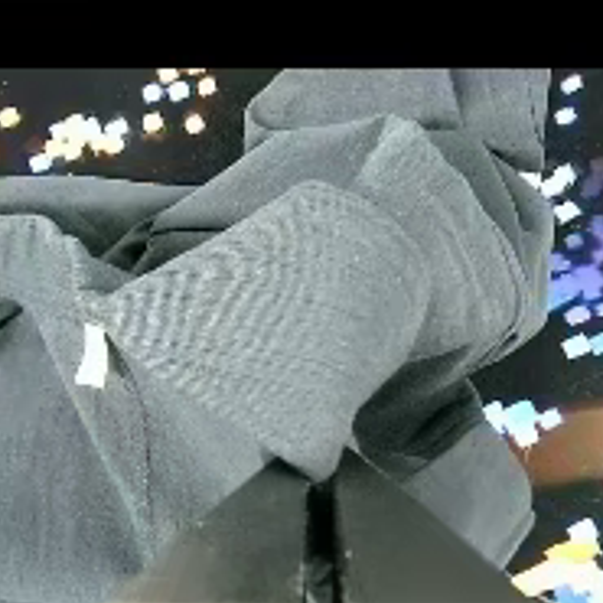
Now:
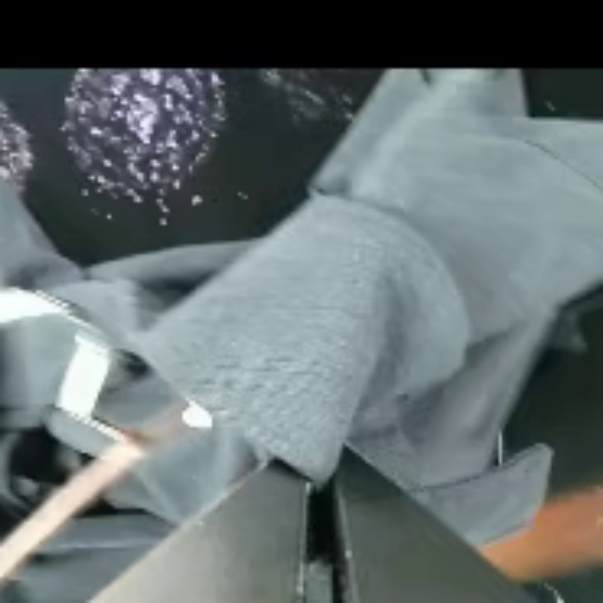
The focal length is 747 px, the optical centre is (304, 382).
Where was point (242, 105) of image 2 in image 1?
out of view
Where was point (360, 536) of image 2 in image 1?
on the gripper
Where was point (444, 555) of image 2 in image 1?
on the gripper
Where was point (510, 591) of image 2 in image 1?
on the gripper
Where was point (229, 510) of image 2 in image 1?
on the gripper
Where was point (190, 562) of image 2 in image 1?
on the gripper
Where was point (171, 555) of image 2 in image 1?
on the gripper
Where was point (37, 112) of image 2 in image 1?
out of view
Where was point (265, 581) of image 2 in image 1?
on the gripper
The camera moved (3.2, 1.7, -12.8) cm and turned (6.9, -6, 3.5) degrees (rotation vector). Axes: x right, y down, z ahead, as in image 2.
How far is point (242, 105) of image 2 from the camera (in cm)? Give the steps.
Same point in image 1: out of view, so can't triangulate
Depth by eye ~ 54.4 cm
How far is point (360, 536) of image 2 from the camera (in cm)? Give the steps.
Same point in image 1: it moves with the camera, so can't triangulate
Depth by eye ~ 11.9 cm
